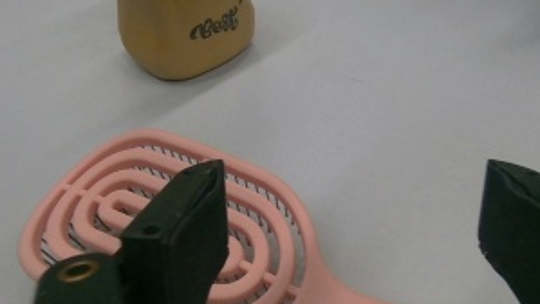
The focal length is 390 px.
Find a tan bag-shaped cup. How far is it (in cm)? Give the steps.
Pixel: (186, 8)
Opposite edges: (118, 12), (253, 12)
Size in the image = 253 - 118 = 135 px
Physical size: about 7.9 cm
Depth = focal length * physical size / size in the image = 390 * 7.9 / 135 = 22.8 cm
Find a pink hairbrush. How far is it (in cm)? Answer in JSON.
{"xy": [279, 299], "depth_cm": 14.1}
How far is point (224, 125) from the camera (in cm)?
22.7
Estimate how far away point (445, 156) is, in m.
0.221
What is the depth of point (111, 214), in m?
0.151
